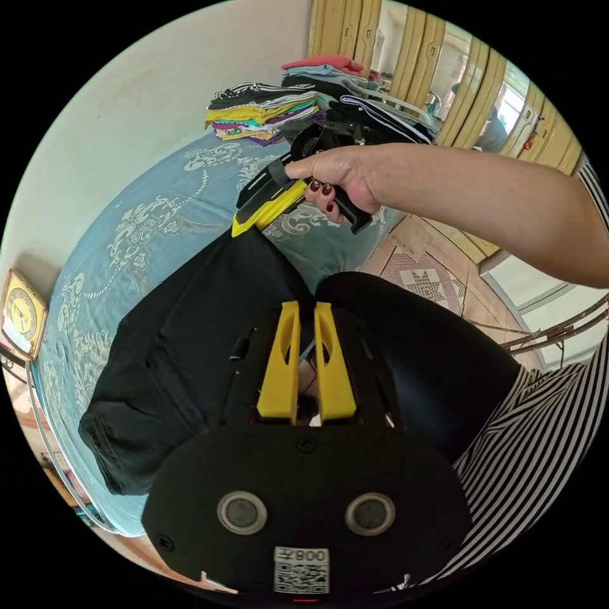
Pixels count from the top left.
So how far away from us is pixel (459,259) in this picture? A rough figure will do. 142 cm
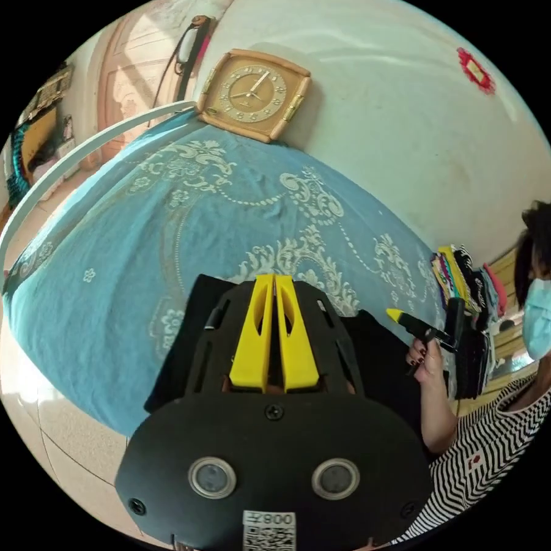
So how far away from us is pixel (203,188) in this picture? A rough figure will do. 47 cm
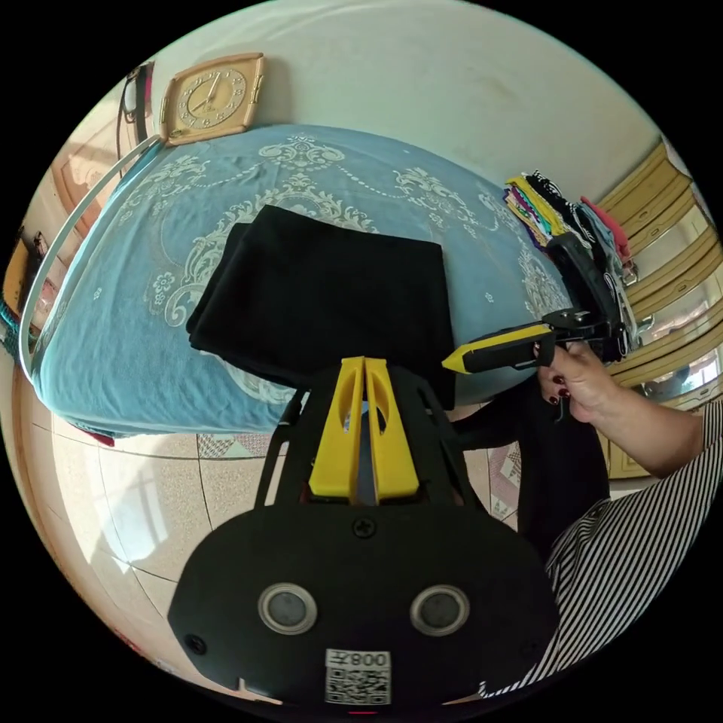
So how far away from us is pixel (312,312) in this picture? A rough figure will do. 32 cm
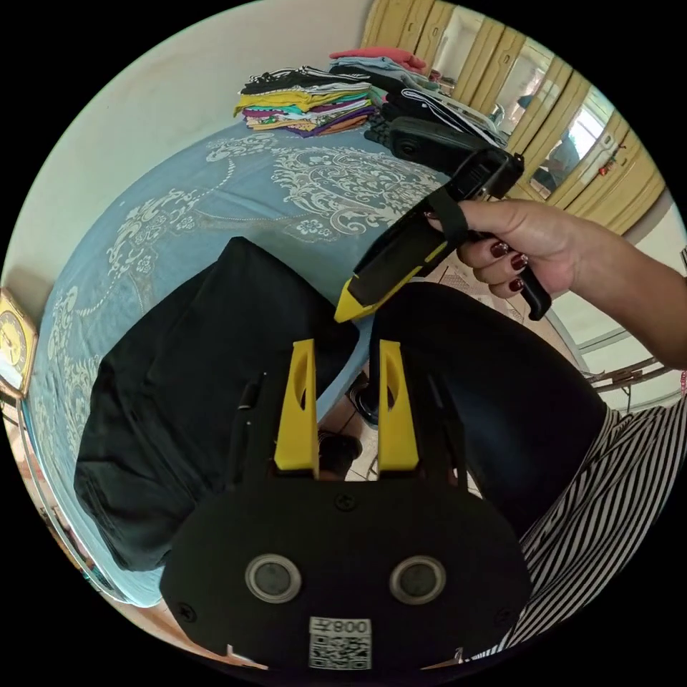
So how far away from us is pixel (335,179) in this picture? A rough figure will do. 44 cm
